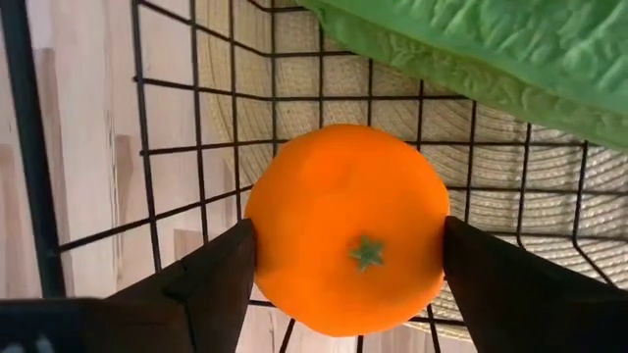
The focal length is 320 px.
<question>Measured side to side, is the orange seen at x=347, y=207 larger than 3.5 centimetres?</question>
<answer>Yes</answer>
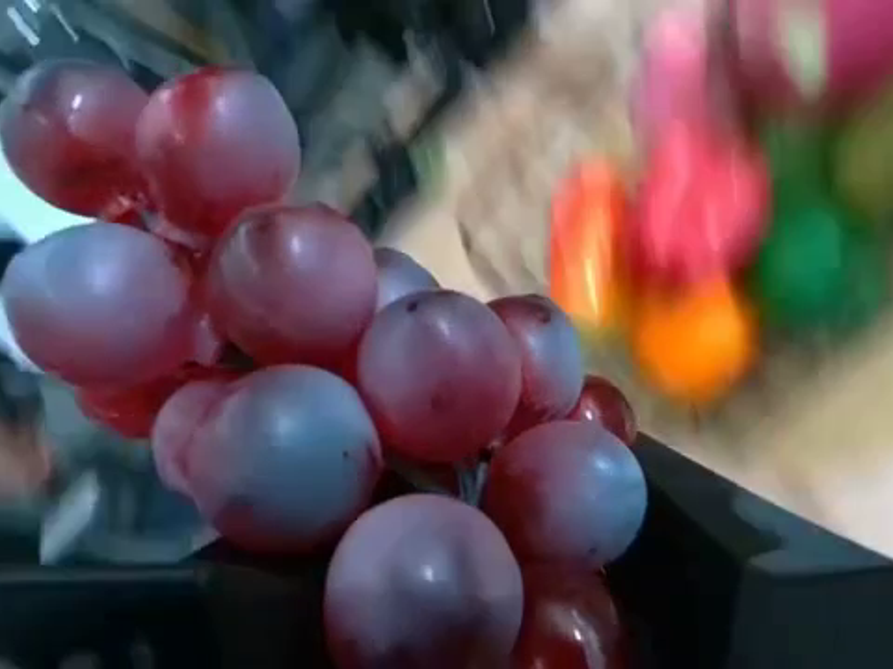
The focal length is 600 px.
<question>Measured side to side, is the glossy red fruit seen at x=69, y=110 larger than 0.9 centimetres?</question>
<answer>Yes</answer>
